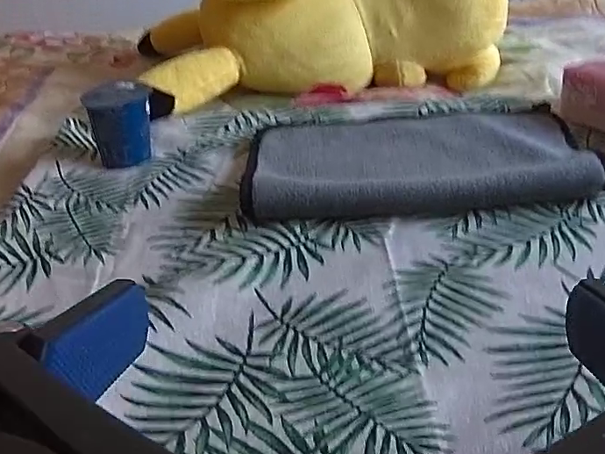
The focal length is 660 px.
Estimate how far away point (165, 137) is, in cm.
64.4
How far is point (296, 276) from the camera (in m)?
0.43
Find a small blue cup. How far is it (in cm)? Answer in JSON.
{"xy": [117, 124], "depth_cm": 56.2}
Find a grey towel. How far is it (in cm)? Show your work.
Position in the image: (421, 171)
Endpoints: (242, 181), (600, 153)
Apparent size = sqrt((600 - 242)^2 + (181 - 153)^2) = 359 px
Physical size ≈ 28.5 cm
Distance from the camera = focal length * physical size / apparent size = 660 * 28.5 / 359 = 52.4 cm
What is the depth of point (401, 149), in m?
0.58
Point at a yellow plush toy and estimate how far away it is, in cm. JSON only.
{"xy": [355, 4], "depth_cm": 77.9}
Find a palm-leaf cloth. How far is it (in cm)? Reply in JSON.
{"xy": [319, 316], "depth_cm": 38.9}
